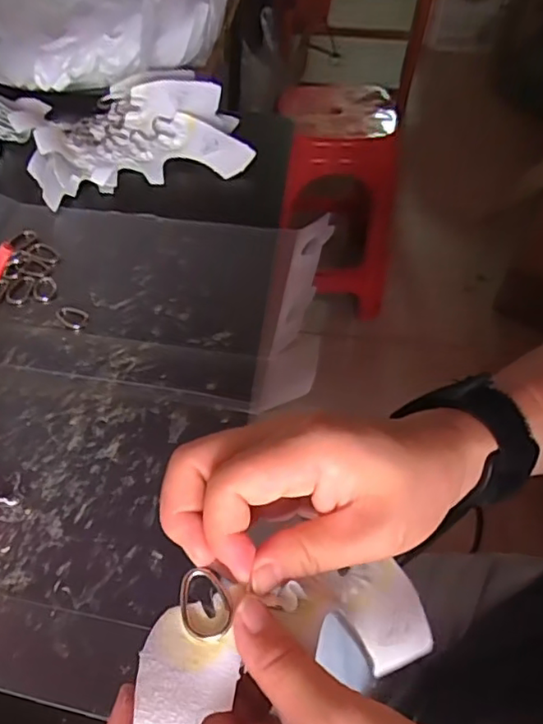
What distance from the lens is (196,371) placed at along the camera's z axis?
0.435m

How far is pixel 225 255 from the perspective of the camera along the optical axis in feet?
1.754

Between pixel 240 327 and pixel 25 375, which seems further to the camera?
pixel 240 327

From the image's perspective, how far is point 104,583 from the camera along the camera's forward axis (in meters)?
0.311

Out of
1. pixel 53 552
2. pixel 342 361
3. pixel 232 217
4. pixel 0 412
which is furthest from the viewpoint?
pixel 342 361

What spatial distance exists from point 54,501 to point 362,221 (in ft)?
5.266

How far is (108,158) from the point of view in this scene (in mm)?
617

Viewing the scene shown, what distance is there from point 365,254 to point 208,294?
4.849 feet

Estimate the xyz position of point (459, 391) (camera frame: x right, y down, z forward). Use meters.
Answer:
(0.079, 0.015, 0.269)

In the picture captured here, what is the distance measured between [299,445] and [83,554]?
182mm

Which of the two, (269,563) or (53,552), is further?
(53,552)

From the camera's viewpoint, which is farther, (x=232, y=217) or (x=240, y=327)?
(x=232, y=217)

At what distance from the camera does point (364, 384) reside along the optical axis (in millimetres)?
1493

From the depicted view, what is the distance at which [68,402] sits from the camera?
0.401 metres

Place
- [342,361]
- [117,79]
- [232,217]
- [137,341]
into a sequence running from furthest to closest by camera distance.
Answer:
[342,361] → [117,79] → [232,217] → [137,341]

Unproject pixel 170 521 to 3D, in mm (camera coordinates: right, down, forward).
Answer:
(-39, 63, 219)

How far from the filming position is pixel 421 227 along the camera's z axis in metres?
1.867

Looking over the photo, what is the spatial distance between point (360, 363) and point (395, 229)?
0.514m

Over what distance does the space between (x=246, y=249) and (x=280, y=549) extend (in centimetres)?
37.0

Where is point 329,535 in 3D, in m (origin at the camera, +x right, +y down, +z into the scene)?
(0.022, 0.066, 0.218)

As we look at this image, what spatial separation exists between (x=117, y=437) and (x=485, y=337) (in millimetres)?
1379

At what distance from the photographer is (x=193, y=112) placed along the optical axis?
0.657 meters

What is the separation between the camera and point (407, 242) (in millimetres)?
1922
